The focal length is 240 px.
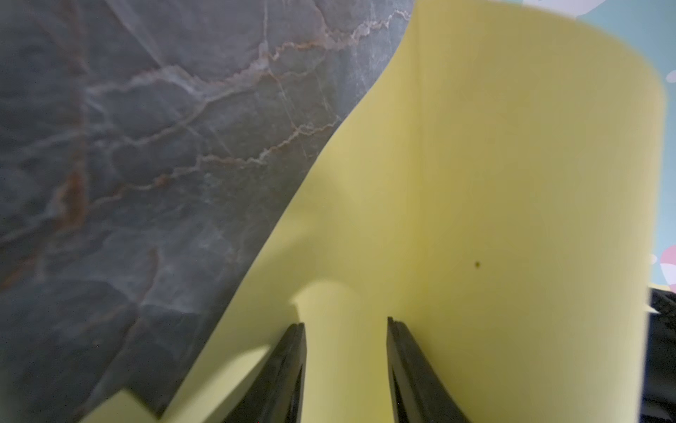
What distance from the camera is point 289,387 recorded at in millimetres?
75

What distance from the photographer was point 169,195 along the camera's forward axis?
0.055 metres

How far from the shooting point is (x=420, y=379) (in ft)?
0.213

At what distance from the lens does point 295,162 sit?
0.283ft

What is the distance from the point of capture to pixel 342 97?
104mm

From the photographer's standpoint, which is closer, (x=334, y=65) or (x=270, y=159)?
(x=270, y=159)

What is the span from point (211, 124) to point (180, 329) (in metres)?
0.050

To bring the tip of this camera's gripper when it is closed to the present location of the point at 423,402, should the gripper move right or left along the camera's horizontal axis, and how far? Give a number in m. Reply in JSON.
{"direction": "right", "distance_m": 0.020}

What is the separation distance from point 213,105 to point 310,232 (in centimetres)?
5.3

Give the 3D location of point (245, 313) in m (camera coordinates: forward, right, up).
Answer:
(0.075, -0.030, -0.032)

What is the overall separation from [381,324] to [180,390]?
9.1 centimetres

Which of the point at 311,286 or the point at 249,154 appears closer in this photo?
the point at 249,154

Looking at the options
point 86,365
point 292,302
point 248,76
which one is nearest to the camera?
point 86,365

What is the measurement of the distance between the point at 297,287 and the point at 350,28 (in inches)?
4.17

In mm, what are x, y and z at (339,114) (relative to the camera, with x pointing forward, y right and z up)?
(104, -1, 38)

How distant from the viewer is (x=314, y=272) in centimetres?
10.0

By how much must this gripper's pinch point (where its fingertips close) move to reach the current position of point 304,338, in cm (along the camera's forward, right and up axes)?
(0.1, -1.5, -0.1)

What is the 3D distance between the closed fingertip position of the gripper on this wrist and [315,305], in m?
0.016

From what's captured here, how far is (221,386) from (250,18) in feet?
0.329

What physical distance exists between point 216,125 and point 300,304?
67 mm

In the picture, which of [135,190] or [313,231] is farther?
[313,231]

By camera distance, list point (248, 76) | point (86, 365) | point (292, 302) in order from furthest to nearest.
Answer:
point (292, 302), point (248, 76), point (86, 365)

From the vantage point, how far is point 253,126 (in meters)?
0.071

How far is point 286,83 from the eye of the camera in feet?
0.259

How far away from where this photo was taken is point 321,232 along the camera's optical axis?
0.334 ft

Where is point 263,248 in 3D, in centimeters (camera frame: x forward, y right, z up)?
(7.9, -2.6, -1.3)
